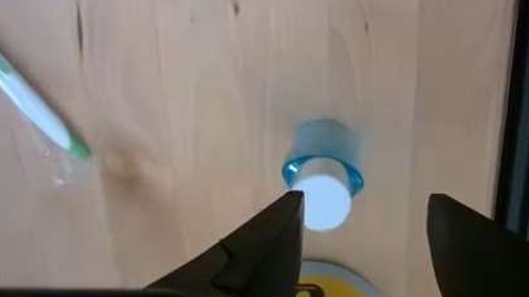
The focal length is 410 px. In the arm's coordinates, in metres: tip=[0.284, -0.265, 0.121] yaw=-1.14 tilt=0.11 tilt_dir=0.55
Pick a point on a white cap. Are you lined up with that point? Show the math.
White cap: at (320, 182)
Spot straight below the gripper: (348, 117)
Offset right in the picture ≈ -0.013 m
Offset up in the picture ≈ -0.006 m
Picture right, in the arm's axes = (cos(yaw), sin(yaw)) = (cos(-1.14), sin(-1.14)) = (0.418, -0.909)
Picture up, in the arm's axes = (-sin(yaw), cos(yaw)) = (0.909, 0.418)
Move = offset right × picture right + offset up × picture up = -0.013 × (0.418, -0.909) + (-0.006) × (0.909, 0.418) = (-0.011, 0.009) m
Goal = tip + move = (0.284, -0.265) + (-0.011, 0.009) = (0.273, -0.256) m
Distance to move = √((-0.011)² + 0.009²) = 0.014 m
Lined up (within 0.02 m)? 0.014 < 0.02, so yes
